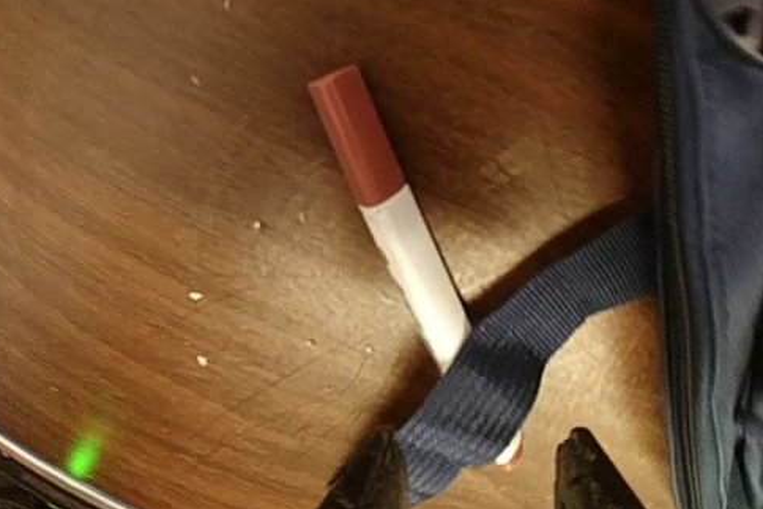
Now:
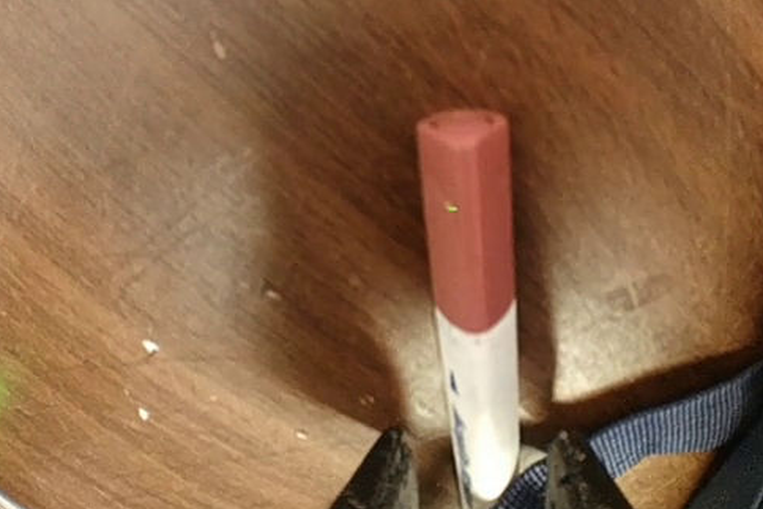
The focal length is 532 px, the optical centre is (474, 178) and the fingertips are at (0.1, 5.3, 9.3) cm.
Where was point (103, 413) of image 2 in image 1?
[175, 371]
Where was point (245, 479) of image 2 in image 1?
[285, 403]
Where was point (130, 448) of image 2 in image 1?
[198, 399]
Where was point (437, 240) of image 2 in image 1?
[339, 151]
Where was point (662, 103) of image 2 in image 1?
[460, 28]
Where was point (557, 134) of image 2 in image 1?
[398, 69]
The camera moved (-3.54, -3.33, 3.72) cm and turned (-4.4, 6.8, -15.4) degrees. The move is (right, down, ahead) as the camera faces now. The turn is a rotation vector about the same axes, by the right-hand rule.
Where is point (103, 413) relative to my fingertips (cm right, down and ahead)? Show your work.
In image 1: (175, 371)
Lens distortion: too large to triangulate
Depth ≈ 9.3 cm
Right of the camera ≈ -8.5 cm
Down from the camera ≈ 5.4 cm
From the fingertips = (right, down, depth) − fingertips = (-8.5, 5.4, 9.3) − (0.1, 5.3, 9.3) = (-8.6, 0.1, 0.0) cm
Is that point where the fingertips would close? no
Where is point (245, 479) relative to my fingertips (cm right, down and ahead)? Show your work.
In image 1: (285, 403)
Lens distortion: too large to triangulate
Depth ≈ 10.3 cm
Right of the camera ≈ -5.4 cm
Down from the camera ≈ 7.1 cm
From the fingertips = (right, down, depth) − fingertips = (-5.4, 7.1, 10.3) − (0.1, 5.3, 9.3) = (-5.5, 1.8, 1.0) cm
Is that point where the fingertips would close? no
